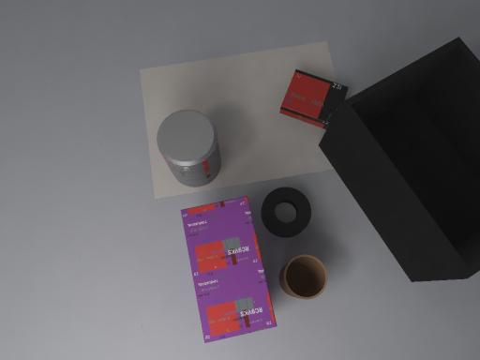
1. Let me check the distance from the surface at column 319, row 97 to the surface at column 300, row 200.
About 15.8 cm
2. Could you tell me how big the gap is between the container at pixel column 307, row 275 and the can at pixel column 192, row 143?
About 15.4 cm
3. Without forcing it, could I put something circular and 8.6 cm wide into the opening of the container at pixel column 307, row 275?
No
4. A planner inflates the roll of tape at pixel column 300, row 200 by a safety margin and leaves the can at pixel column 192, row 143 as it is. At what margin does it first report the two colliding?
About 7.7 cm
